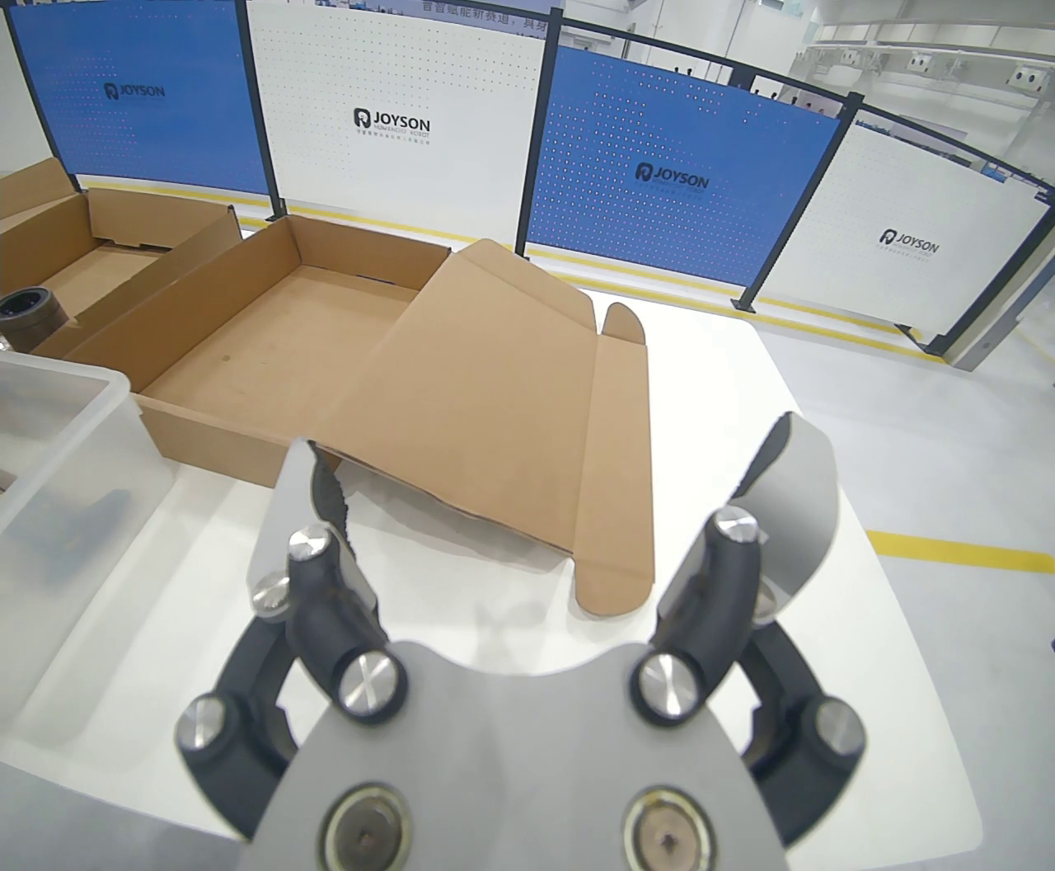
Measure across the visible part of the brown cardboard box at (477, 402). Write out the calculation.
Physical size ≈ 48.4 cm
Opposite edges: (166, 288), (649, 466)
Apparent size = √((649 − 166)² + (466 − 288)²) = 515 px
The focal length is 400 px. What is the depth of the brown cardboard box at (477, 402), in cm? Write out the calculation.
Distance = focal length × physical size ÷ apparent size = 400 × 48.4 ÷ 515 = 37.6 cm
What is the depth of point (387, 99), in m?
1.919
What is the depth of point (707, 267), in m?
2.385
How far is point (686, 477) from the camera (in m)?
0.374
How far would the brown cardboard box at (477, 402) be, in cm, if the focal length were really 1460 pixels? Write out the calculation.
Distance = focal length × physical size ÷ apparent size = 1460 × 48.4 ÷ 515 = 137.2 cm
